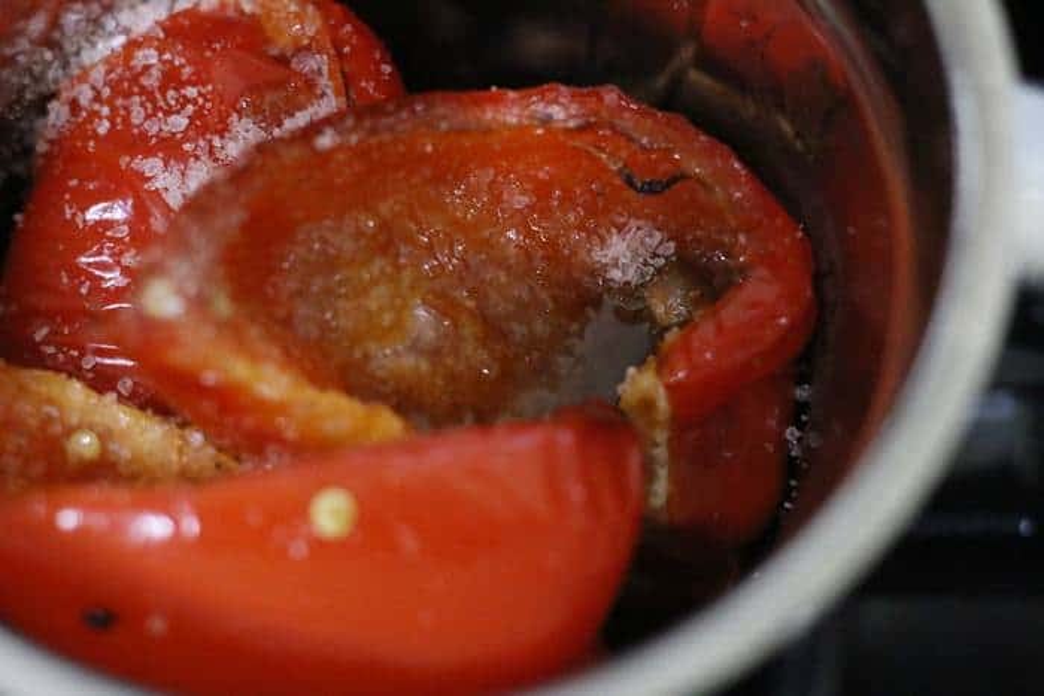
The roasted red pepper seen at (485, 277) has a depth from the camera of 21.5 cm.
